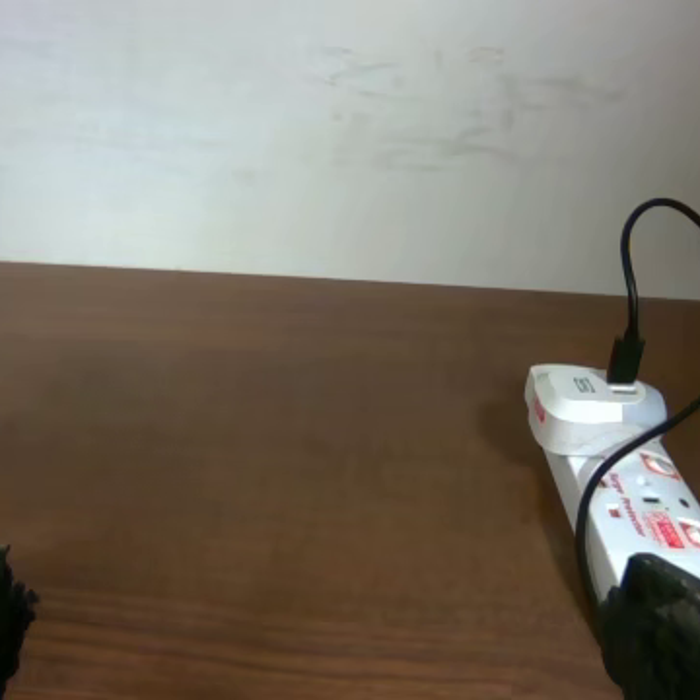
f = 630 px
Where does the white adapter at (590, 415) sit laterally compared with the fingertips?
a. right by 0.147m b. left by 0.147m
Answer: a. right by 0.147m
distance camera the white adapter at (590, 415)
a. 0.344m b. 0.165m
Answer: a. 0.344m
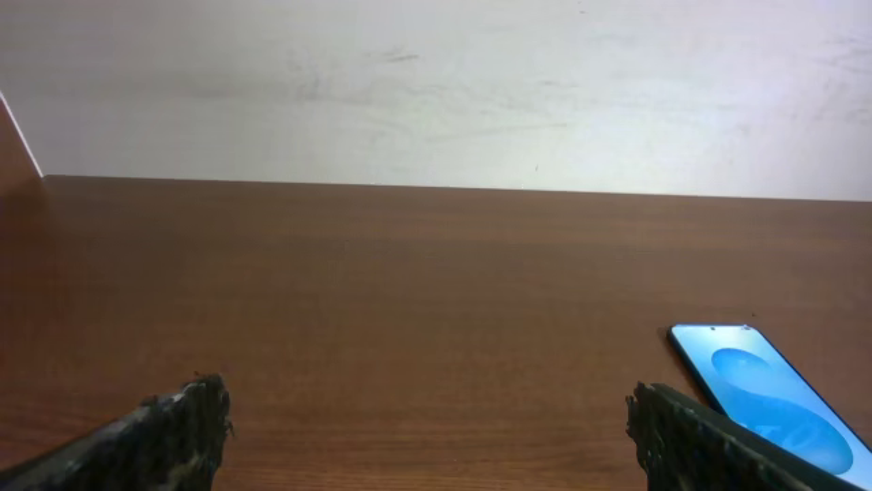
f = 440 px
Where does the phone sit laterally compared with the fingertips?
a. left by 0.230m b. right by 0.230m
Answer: b. right by 0.230m
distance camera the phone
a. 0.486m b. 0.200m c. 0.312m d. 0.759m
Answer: c. 0.312m
